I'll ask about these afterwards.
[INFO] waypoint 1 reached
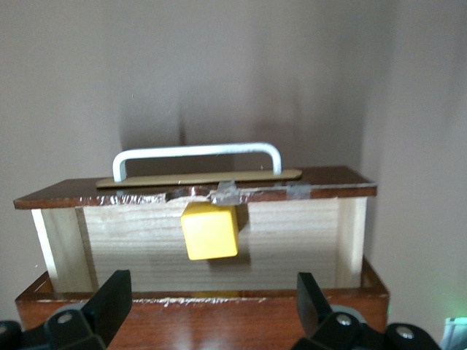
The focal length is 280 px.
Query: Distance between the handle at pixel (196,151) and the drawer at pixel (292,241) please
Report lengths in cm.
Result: 15.4
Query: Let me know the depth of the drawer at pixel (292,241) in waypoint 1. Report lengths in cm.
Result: 32.8
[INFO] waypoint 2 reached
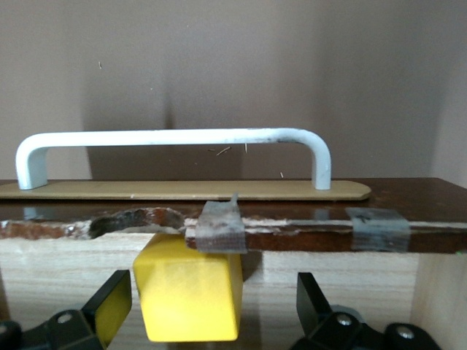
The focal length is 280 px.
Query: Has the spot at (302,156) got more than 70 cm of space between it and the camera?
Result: No
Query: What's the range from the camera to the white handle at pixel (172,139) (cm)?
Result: 14.0
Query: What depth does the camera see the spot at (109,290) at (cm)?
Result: 12.6
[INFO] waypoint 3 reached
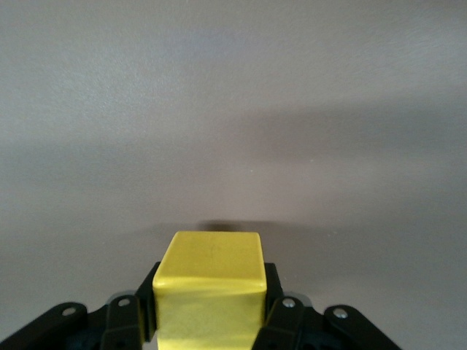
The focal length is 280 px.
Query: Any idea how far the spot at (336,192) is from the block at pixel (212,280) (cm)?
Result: 9.7
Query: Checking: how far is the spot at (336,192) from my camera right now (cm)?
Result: 17.5
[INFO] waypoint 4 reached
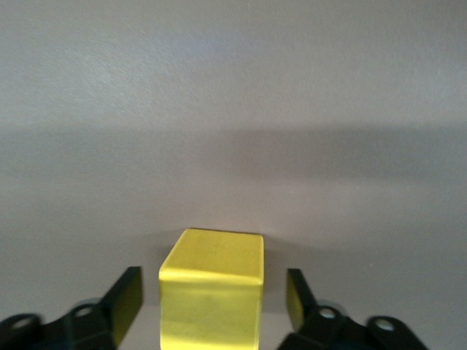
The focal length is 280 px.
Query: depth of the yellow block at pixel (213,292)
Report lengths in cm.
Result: 12.7
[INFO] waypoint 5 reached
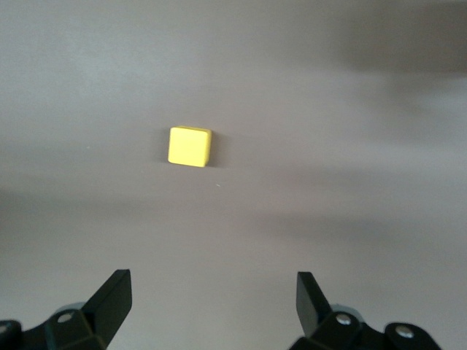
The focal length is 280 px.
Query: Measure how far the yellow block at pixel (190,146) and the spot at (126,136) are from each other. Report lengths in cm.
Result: 11.9
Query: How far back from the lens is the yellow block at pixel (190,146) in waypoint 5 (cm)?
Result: 38.5
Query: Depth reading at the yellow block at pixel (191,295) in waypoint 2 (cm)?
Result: 14.0
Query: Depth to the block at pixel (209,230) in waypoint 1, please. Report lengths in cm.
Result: 27.3
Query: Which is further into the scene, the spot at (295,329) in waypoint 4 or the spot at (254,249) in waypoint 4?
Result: spot at (254,249) in waypoint 4
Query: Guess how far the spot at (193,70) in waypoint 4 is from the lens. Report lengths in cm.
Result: 15.3
